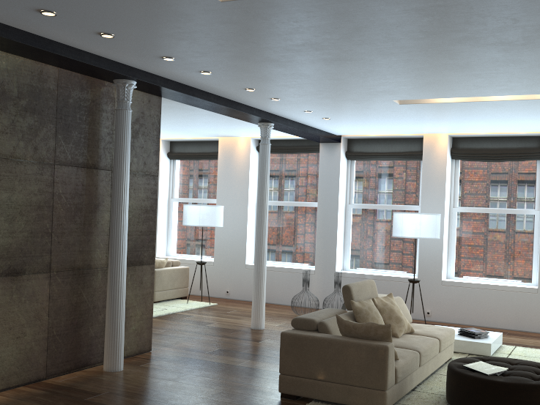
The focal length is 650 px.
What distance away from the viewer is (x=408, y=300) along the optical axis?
10484 mm

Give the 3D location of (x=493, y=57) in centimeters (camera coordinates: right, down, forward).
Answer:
(185, -120, 532)

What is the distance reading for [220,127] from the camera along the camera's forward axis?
35.1ft

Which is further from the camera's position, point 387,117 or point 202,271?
point 202,271

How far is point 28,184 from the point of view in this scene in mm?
5871

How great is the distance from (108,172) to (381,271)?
5.80 metres

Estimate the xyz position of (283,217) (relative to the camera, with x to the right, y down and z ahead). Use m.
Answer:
(0.26, 0.29, 11.99)

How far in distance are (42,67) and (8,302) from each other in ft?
6.94

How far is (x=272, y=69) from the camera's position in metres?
6.18

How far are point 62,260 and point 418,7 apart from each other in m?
4.00

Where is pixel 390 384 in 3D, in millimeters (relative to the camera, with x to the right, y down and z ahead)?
(998, 1515, 5329)

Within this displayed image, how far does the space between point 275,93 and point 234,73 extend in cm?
103

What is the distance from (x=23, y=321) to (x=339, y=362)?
9.26 feet

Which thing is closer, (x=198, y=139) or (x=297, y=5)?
(x=297, y=5)

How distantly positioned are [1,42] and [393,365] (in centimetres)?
411

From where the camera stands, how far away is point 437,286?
1028 centimetres

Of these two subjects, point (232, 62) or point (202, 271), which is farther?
point (202, 271)

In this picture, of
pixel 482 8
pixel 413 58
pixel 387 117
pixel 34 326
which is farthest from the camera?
pixel 387 117

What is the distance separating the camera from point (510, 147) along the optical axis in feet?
33.1

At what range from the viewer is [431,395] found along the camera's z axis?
19.3 feet

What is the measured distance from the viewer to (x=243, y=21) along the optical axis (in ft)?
15.4

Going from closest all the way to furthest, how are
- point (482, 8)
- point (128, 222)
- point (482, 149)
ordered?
1. point (482, 8)
2. point (128, 222)
3. point (482, 149)

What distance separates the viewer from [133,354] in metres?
7.17
